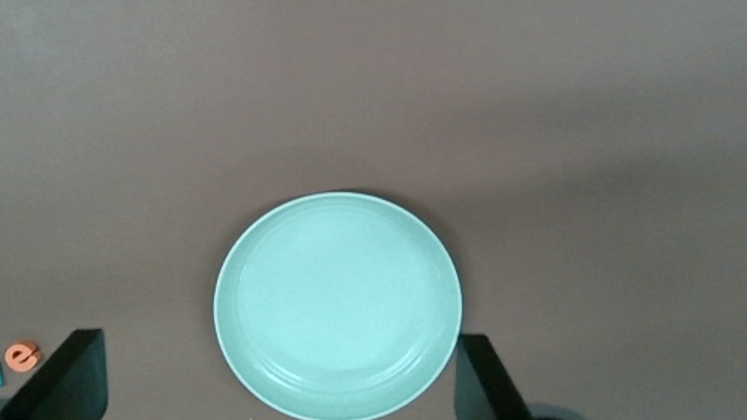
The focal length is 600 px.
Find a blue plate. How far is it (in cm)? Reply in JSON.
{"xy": [338, 308], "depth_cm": 49.7}
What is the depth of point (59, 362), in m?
0.130
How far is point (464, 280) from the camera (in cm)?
49.6
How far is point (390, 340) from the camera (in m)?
0.500
